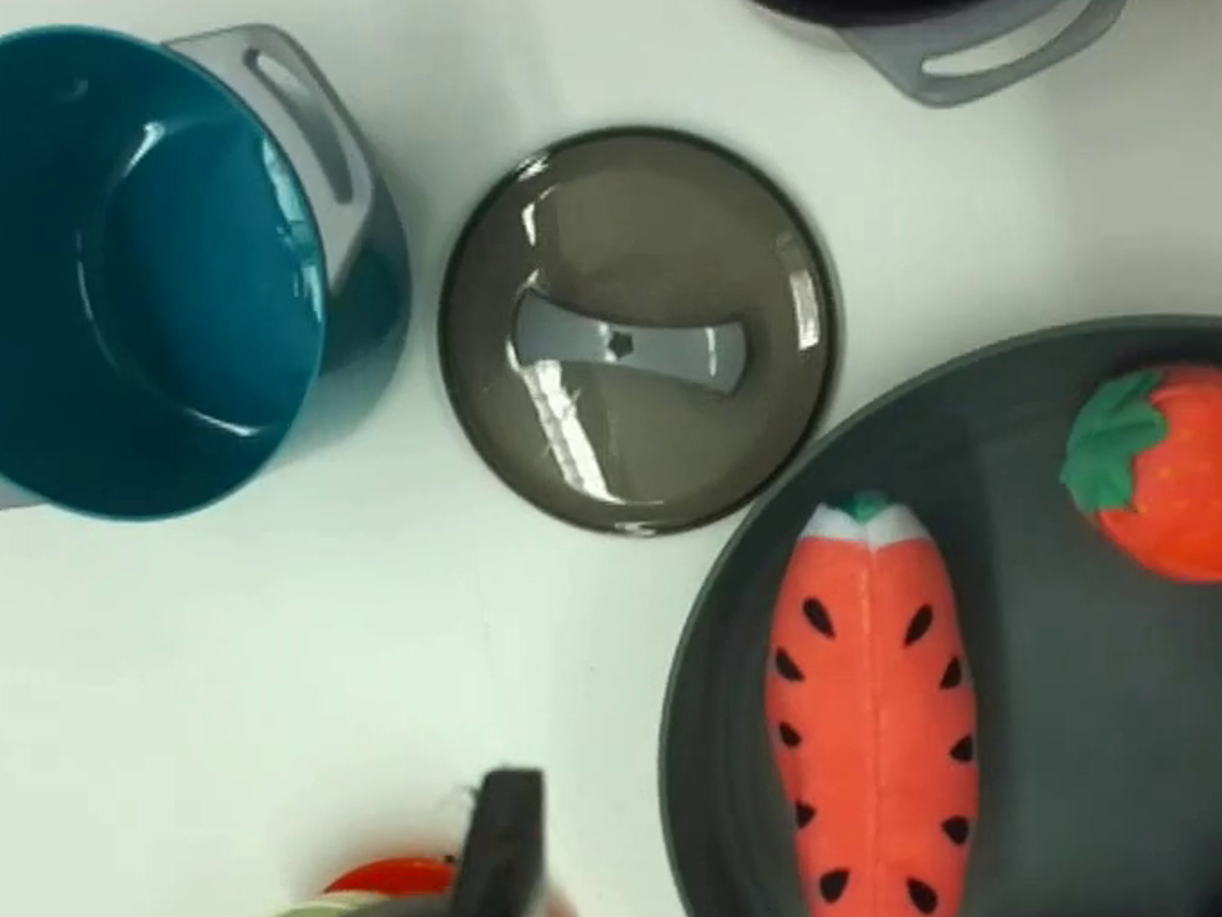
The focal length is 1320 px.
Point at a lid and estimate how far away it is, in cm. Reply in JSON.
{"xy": [638, 288], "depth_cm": 36.1}
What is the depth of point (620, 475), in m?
0.377
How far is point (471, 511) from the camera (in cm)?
39.2
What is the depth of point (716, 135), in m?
0.350
